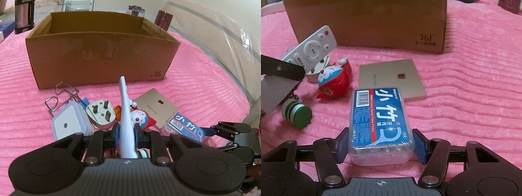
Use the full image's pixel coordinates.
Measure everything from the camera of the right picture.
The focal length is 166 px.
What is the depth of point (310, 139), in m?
0.181
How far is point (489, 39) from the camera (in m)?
0.315
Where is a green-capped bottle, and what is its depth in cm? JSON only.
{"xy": [297, 111], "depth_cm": 18.1}
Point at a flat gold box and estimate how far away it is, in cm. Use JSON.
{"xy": [393, 77], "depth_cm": 23.8}
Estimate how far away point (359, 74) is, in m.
0.252
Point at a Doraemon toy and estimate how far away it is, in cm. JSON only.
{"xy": [333, 83], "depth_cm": 20.6}
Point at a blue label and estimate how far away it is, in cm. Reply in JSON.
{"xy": [380, 123], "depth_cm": 13.2}
